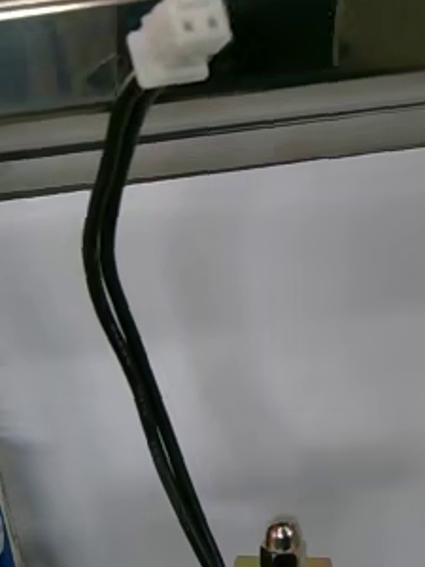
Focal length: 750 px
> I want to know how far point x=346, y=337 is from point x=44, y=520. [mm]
56 mm
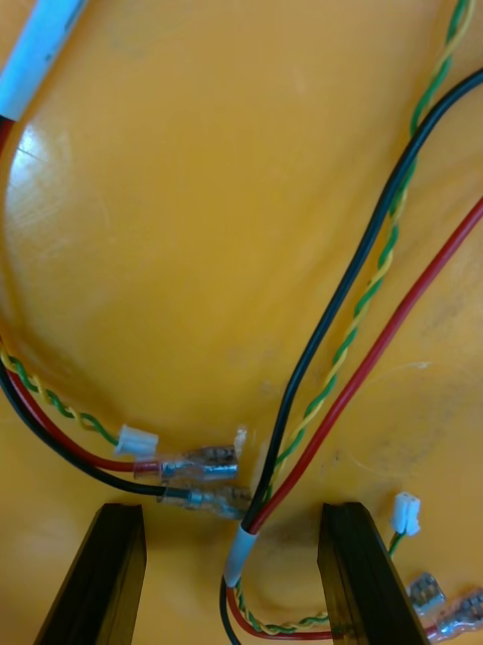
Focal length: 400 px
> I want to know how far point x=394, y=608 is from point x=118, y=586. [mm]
53 mm
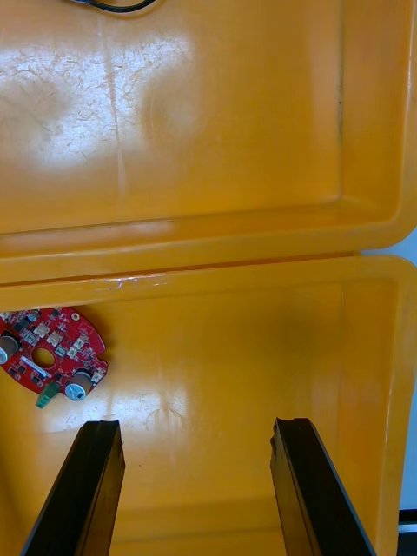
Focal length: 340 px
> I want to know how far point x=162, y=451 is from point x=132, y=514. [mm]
81 mm
